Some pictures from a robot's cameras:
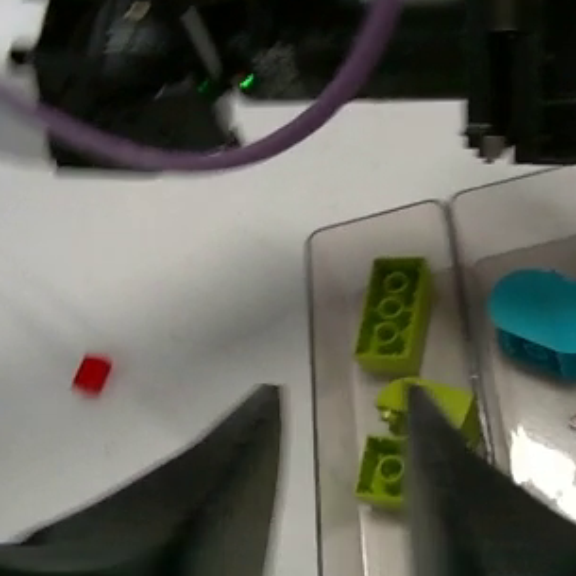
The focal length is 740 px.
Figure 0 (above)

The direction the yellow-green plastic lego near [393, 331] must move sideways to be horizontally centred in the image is left.
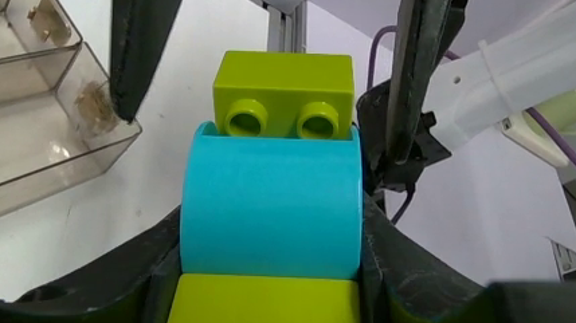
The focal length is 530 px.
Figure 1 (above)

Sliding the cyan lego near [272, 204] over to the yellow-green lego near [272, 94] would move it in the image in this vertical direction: up.
